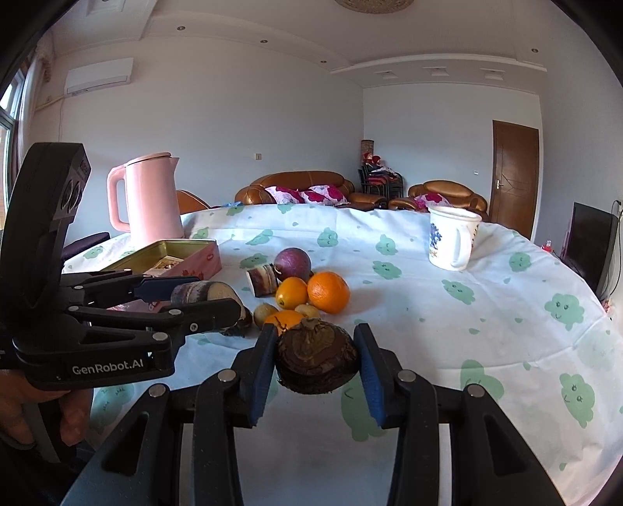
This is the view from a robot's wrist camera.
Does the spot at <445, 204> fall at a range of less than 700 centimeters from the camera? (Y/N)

Y

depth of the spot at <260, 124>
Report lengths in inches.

I'd estimate 107.2 inches.

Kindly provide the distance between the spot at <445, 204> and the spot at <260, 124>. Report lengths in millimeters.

I'd say 2799 millimeters.

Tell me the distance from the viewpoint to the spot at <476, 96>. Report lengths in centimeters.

Its depth is about 255.7 centimeters.

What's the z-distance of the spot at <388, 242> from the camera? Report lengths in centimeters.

Around 47.0 centimeters.

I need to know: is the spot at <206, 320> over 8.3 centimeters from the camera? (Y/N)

Y

